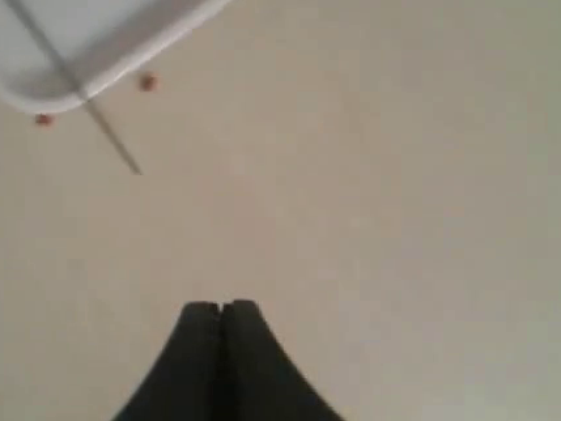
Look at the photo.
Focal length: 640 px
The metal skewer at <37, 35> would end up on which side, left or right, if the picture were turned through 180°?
Right.
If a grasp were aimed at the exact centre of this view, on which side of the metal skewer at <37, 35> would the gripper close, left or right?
Right.
